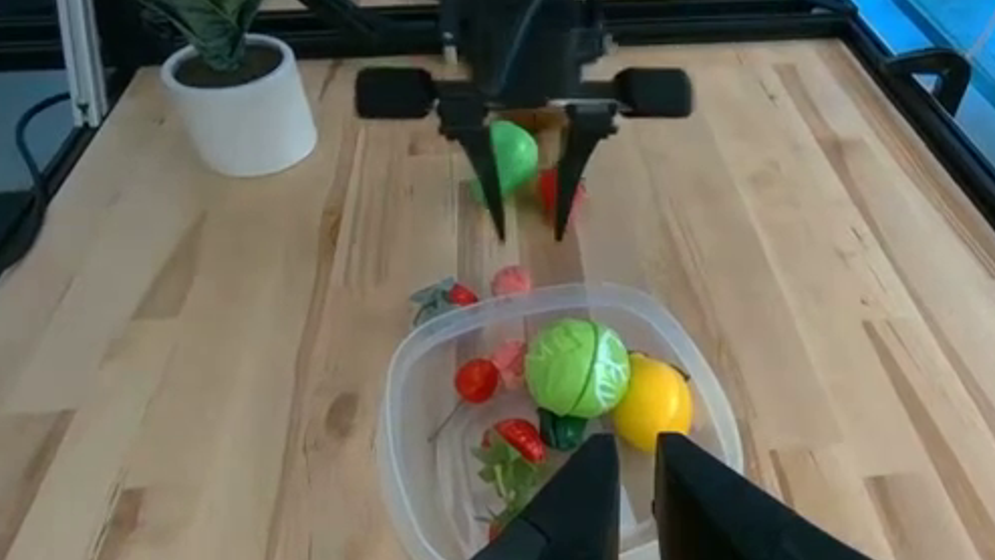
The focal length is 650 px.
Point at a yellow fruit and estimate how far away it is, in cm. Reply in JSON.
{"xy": [653, 399], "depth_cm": 34.9}
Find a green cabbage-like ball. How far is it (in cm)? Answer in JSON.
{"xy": [575, 363], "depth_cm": 33.1}
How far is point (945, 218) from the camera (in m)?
0.526
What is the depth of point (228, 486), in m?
0.362
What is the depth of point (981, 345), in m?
0.436
